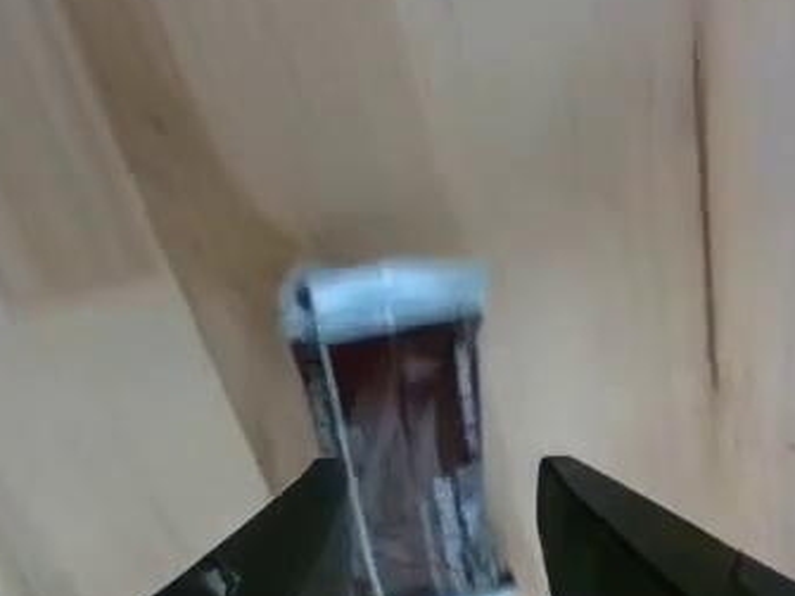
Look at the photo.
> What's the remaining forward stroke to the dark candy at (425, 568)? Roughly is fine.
Approximately 2 centimeters.
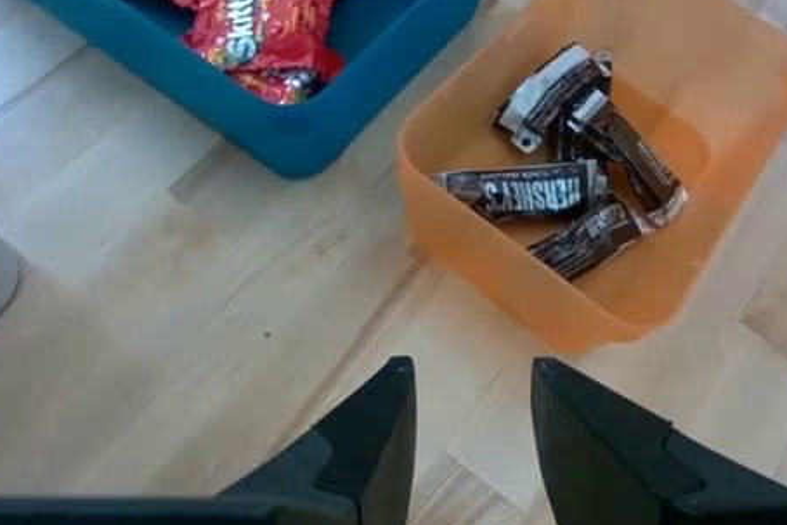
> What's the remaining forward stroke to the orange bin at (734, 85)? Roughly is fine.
Approximately 22 centimeters.
